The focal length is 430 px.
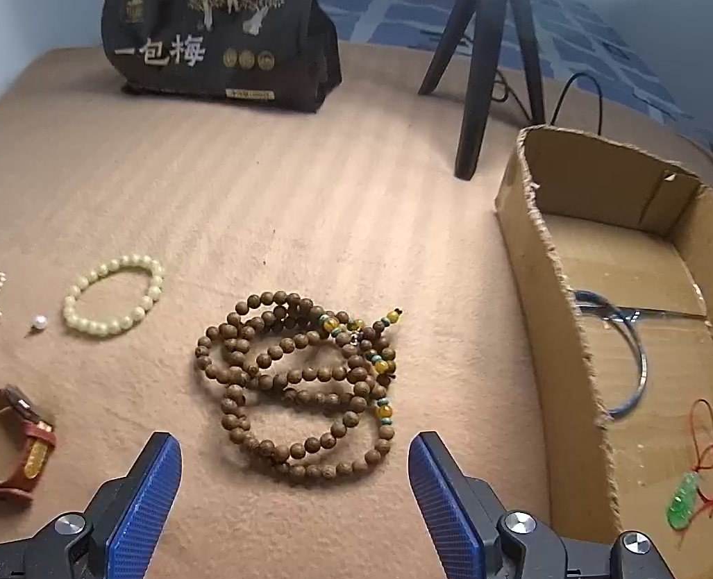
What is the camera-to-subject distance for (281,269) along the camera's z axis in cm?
22.9

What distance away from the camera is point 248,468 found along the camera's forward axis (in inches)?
6.37

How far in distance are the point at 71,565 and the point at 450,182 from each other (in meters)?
0.293

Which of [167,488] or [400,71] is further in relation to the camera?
[400,71]

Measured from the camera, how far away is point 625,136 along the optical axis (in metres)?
0.376

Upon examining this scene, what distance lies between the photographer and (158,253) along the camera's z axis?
23.3 centimetres

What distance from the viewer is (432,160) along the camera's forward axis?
0.999 feet

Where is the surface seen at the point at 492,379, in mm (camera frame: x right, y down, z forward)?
(66, 42, 195)

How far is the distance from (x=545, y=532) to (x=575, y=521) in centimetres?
8.3

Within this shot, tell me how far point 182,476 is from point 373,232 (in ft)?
0.553

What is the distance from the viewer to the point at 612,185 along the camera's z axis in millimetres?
248

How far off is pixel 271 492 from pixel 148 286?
0.134 metres

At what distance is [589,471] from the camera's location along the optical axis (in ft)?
0.402

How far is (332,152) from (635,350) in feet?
0.786

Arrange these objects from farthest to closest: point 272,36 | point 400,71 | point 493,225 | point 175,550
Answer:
point 400,71 > point 272,36 > point 493,225 > point 175,550

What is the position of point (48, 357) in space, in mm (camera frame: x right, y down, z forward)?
(-166, 34, 185)

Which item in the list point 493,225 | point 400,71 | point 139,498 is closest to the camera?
point 139,498

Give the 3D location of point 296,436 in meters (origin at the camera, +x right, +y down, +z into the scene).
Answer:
(-0.025, 0.062, 0.173)

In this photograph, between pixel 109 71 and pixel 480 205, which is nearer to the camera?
pixel 480 205

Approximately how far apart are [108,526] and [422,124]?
34.6 cm

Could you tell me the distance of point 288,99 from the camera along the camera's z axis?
0.334 m

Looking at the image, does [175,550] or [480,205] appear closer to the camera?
[175,550]

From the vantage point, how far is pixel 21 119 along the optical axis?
1.171 ft
